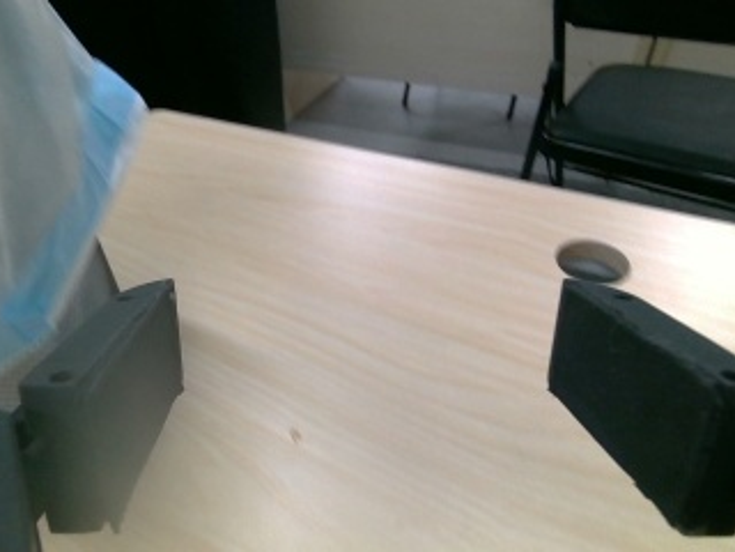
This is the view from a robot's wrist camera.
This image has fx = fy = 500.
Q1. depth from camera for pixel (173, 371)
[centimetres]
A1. 9.0 cm

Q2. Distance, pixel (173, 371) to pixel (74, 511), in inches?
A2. 1.2 in

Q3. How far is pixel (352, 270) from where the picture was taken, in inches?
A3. 15.5 in

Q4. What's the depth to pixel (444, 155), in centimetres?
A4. 180.4 cm

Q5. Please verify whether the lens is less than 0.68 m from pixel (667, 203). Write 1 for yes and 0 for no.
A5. 0

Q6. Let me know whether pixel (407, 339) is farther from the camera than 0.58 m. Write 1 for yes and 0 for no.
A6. 0

